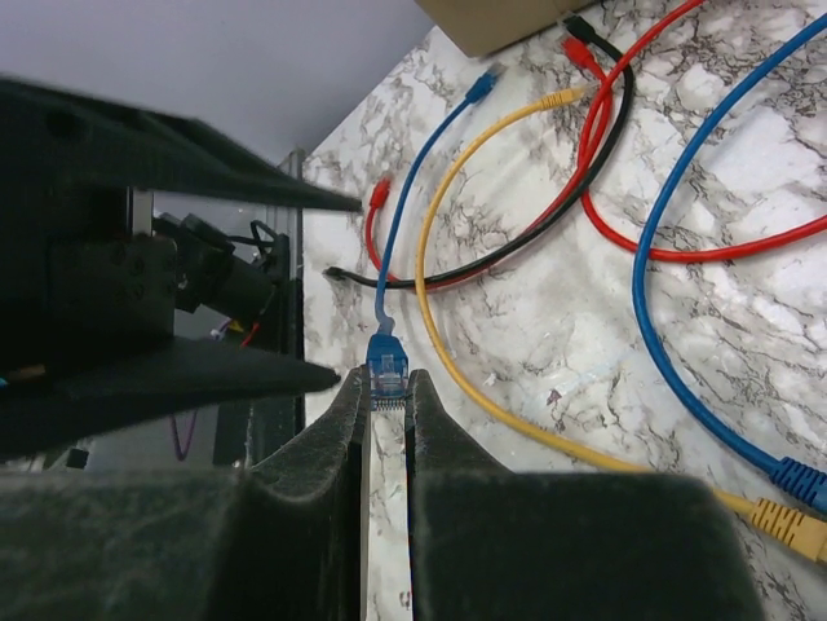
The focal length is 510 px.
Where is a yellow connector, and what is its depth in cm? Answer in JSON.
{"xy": [799, 531], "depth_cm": 16.9}
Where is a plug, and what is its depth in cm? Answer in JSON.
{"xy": [483, 84], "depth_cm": 45.1}
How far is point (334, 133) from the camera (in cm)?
67.9
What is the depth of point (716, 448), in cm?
21.1
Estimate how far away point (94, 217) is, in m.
0.175
